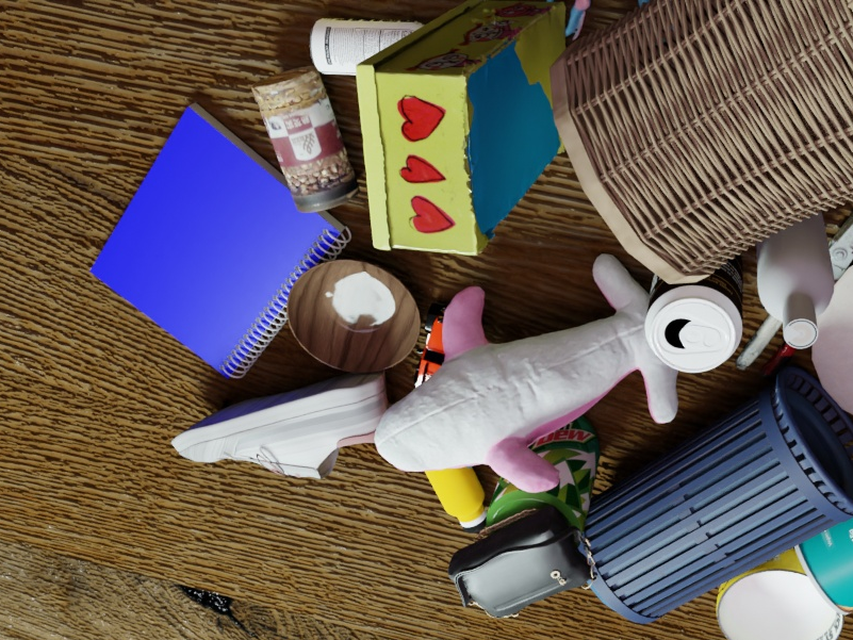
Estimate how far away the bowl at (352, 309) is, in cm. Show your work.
Edges: (287, 315), (419, 315)
True size ≈ 12.0 cm
Apparent size = 419 − 287 = 132 px
Focal length ≈ 980 px
Distance = focal length × true size / apparent size = 980 × 12.0 / 132 = 89.1 cm
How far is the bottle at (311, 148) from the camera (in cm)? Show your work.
Edges: (282, 74), (332, 208)
True size ≈ 11.7 cm
Apparent size = √((332 − 282)² + (208 − 74)²) = 143 px
Distance = focal length × true size / apparent size = 980 × 11.7 / 143 = 80.2 cm
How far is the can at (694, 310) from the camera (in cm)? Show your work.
Edges: (736, 258), (668, 366)
True size ≈ 10.0 cm
Apparent size = √((736 − 668)² + (366 − 258)²) = 128 px
Distance = focal length × true size / apparent size = 980 × 10.0 / 128 = 76.6 cm
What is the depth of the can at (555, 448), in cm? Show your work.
Edges: (586, 417), (481, 533)
True size ≈ 14.0 cm
Apparent size = √((586 − 481)² + (533 − 417)²) = 156 px
Distance = focal length × true size / apparent size = 980 × 14.0 / 156 = 87.9 cm
